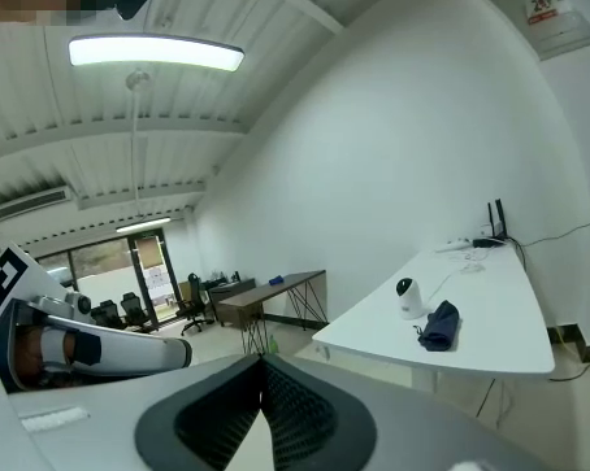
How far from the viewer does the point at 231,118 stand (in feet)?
7.586

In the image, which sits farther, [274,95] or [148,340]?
[274,95]

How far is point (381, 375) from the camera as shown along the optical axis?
114.0 cm

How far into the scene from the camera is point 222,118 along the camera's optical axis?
2242 mm

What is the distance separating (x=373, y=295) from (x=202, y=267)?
4.488m

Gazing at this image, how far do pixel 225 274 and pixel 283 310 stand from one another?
170.8 cm

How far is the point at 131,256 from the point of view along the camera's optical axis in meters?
3.542

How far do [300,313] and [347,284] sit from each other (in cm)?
80.6

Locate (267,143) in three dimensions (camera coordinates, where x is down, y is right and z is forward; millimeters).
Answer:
(-1098, -307, 2233)

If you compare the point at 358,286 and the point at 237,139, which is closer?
the point at 358,286

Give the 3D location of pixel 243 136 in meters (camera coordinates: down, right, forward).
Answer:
(-1.370, -0.667, 2.525)

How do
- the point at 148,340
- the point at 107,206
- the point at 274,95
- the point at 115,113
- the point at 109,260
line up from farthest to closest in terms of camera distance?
the point at 109,260
the point at 107,206
the point at 274,95
the point at 115,113
the point at 148,340

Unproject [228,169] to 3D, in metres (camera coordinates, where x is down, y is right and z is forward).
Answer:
(-1.070, -1.031, 2.948)

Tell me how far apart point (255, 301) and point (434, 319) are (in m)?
1.295

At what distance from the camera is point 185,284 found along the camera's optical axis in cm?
378.2

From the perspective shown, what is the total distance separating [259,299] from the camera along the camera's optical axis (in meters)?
1.525

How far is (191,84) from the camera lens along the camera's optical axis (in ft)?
5.097

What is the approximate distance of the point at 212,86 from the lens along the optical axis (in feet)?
5.547

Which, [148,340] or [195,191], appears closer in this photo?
[148,340]

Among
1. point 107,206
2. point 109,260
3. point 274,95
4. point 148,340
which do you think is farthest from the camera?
point 109,260

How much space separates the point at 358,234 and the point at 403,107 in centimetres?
103.4

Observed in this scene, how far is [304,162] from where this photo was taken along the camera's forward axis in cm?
192.5

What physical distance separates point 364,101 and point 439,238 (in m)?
1.146
